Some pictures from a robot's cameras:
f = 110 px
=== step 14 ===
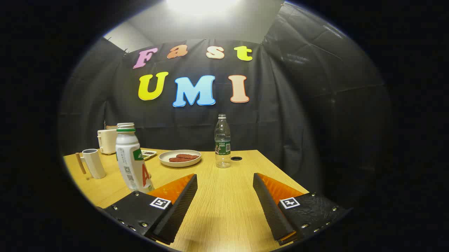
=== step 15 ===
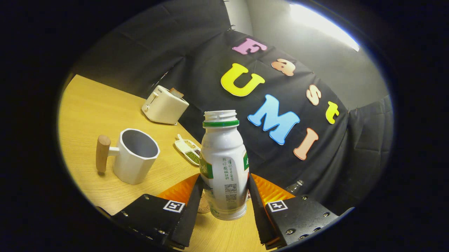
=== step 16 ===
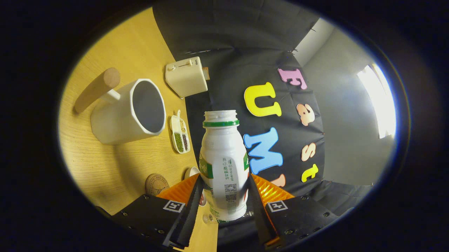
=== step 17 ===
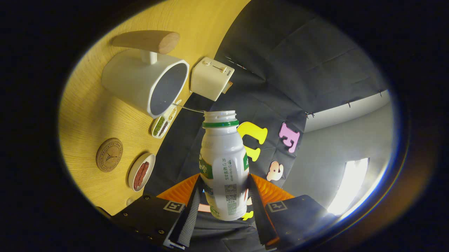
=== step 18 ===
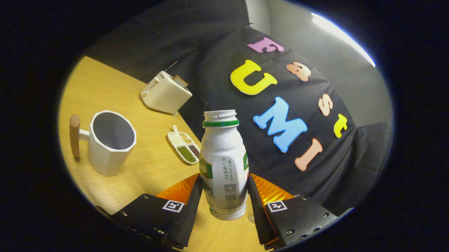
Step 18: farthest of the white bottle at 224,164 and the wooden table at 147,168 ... the wooden table
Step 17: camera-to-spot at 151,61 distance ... 6.2 cm
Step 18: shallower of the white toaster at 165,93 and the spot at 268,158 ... the white toaster at 165,93
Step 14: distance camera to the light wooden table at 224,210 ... 16.2 cm
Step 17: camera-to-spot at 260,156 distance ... 106.3 cm
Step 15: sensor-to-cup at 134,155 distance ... 11.6 cm
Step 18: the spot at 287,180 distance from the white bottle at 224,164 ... 85.8 cm
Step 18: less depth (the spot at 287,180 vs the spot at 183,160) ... the spot at 183,160
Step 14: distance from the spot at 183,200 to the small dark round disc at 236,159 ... 45.5 cm
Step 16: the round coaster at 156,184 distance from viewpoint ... 19.0 cm
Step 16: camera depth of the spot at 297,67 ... 111.2 cm
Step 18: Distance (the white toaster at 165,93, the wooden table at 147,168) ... 40.2 cm
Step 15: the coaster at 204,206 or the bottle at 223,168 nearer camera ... the bottle
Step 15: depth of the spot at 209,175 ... 10.6 cm
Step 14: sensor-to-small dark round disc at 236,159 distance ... 52.1 cm
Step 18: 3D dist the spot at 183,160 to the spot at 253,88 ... 77.2 cm
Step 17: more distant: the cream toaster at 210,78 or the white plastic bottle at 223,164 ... the cream toaster
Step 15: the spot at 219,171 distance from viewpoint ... 10.5 cm
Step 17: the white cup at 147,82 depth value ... 6.7 cm
